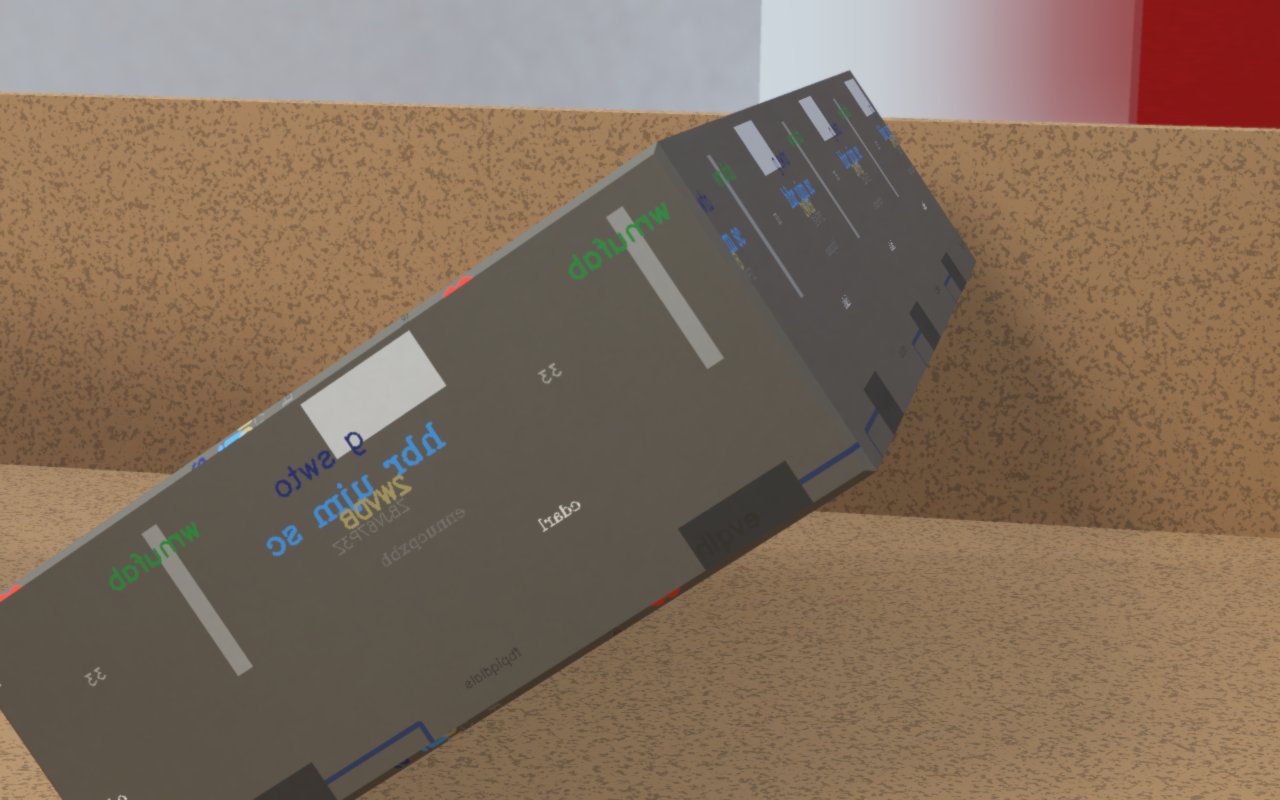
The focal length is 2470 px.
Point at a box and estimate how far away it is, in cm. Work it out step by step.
Pixel: (499, 471)
Edge pixels: (384, 329), (596, 647)
Size in pixels = sqrt((596 - 384)**2 + (647 - 329)**2) = 382 px
True size ~ 3.7 cm
Depth = focal length * true size / size in pixels = 2470 * 3.7 / 382 = 23.9 cm
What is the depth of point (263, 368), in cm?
46.9
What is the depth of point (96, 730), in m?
0.250
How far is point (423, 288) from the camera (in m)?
0.461
